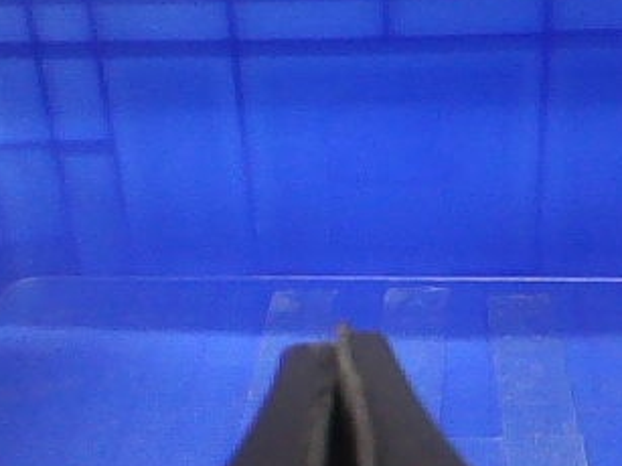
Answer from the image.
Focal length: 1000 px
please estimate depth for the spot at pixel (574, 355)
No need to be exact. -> 446 mm from the camera.
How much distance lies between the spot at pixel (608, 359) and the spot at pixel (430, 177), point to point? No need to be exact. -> About 113 mm apart.
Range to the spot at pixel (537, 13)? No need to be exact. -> Roughly 425 mm from the viewpoint.
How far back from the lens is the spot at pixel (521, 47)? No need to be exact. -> Its depth is about 434 mm.
